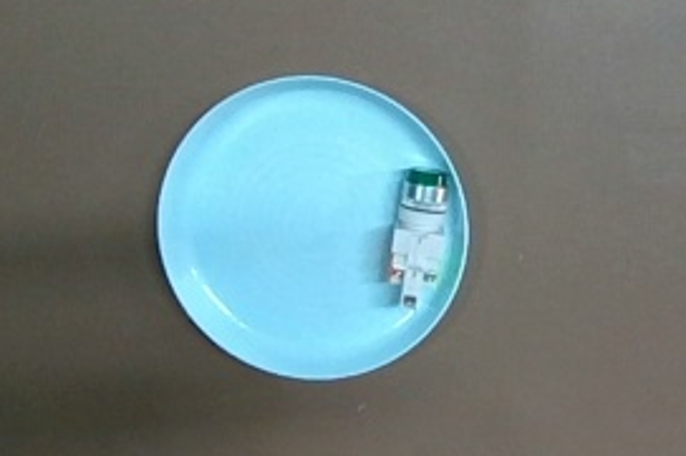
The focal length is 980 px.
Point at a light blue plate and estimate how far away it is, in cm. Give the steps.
Pixel: (276, 207)
Edge pixels: (160, 228), (467, 228)
Span in pixels = 467 - 160 = 307 px
Physical span ≈ 18.5 cm
Distance from the camera = focal length · physical span / span in pixels = 980 · 18.5 / 307 = 59.1 cm
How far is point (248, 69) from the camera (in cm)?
57.9
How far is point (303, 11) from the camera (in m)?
0.572
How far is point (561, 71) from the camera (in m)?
0.582
